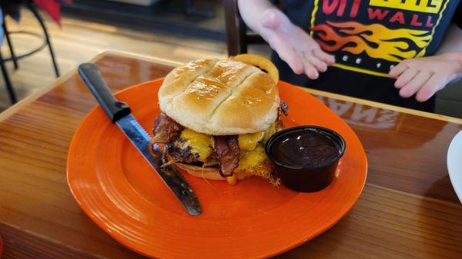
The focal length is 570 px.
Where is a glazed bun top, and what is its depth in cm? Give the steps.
Pixel: (220, 97)
Edges: (159, 91), (279, 102)
Size in pixels = sqrt((279 - 159)**2 + (102 - 91)**2) = 121 px
Physical size ~ 11.1 cm
Distance = focal length * physical size / size in pixels = 570 * 11.1 / 121 = 52.3 cm
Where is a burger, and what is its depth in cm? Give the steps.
Pixel: (219, 117)
Edges: (175, 164), (272, 64)
Size in pixels = sqrt((272 - 175)**2 + (164 - 64)**2) = 139 px
Physical size ~ 12.8 cm
Distance = focal length * physical size / size in pixels = 570 * 12.8 / 139 = 52.5 cm
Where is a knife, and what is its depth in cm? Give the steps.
Pixel: (137, 135)
Edges: (80, 64), (199, 214)
Size in pixels = sqrt((199 - 80)**2 + (214 - 64)**2) = 191 px
Physical size ~ 19.2 cm
Distance = focal length * physical size / size in pixels = 570 * 19.2 / 191 = 57.3 cm
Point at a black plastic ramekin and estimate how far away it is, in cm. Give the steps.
Pixel: (306, 171)
Edges: (276, 171), (344, 151)
Size in pixels = sqrt((344 - 276)**2 + (171 - 151)**2) = 71 px
Physical size ~ 6.2 cm
Distance = focal length * physical size / size in pixels = 570 * 6.2 / 71 = 49.8 cm
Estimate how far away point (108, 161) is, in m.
0.544
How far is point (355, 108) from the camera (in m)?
0.626
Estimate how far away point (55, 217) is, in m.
0.493
